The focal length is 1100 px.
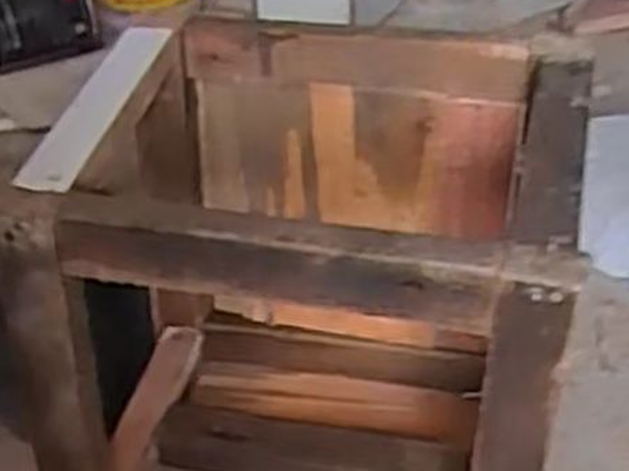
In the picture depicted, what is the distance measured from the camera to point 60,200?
18.85 inches

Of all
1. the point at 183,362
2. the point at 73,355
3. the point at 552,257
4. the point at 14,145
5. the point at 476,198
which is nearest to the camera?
the point at 552,257

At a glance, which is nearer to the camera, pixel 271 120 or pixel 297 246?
pixel 297 246

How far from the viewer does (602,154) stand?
1012 millimetres

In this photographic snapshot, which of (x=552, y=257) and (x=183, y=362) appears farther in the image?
(x=183, y=362)

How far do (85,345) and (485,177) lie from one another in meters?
0.248

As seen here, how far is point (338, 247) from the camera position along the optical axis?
0.449m

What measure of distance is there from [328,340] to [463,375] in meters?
0.091

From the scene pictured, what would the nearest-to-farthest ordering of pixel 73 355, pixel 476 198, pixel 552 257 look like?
pixel 552 257
pixel 73 355
pixel 476 198

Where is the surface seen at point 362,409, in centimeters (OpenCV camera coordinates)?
(3.1, 11.4, 71.7)

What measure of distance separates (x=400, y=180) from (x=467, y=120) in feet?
0.174

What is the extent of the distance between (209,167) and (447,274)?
0.969ft

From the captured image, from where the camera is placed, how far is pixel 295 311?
0.727 metres

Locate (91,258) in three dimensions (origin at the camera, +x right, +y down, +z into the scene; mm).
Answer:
(-98, 10, 477)

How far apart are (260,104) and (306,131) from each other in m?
0.031

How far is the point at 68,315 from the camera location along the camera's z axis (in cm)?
49.6

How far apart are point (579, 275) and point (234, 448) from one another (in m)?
0.287

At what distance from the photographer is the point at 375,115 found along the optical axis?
62.8cm

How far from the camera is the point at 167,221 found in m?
0.469

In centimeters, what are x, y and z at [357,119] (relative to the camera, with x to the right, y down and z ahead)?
(2.4, -6.6, 63.5)

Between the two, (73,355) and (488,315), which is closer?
(488,315)

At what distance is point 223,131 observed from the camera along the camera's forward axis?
67.4cm

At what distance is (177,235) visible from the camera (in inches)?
18.18
